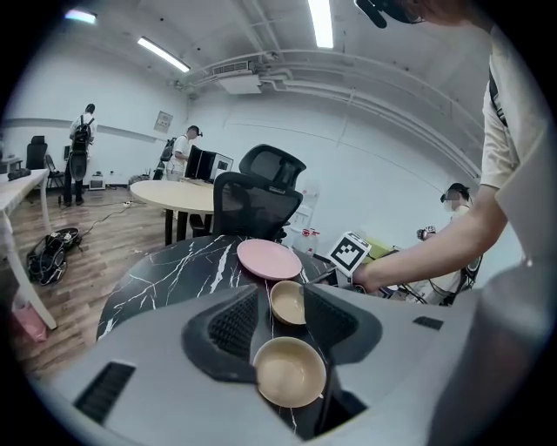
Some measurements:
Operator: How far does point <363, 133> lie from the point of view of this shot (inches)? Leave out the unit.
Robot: 70.8
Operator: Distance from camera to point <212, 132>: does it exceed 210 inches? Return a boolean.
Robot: false
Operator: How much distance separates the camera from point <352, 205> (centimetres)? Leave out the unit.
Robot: 204.1
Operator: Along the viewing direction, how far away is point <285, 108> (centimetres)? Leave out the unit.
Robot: 210.5
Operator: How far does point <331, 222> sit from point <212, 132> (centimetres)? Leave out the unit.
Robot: 337.3
